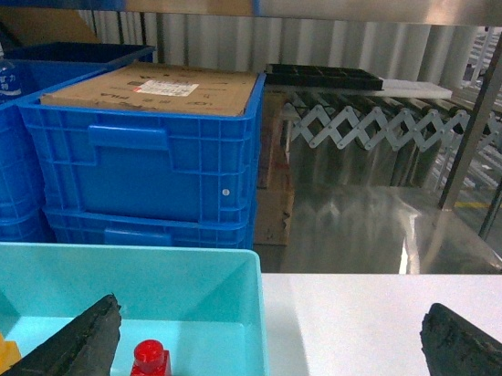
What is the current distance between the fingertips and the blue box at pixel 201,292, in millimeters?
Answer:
324 mm.
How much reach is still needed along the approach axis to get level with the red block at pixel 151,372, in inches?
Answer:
5.6 in.
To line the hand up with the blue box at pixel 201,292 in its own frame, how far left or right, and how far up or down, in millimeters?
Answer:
Left: 55 mm, down: 203 mm.
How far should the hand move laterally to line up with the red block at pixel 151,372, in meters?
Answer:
Left: 0.089 m.
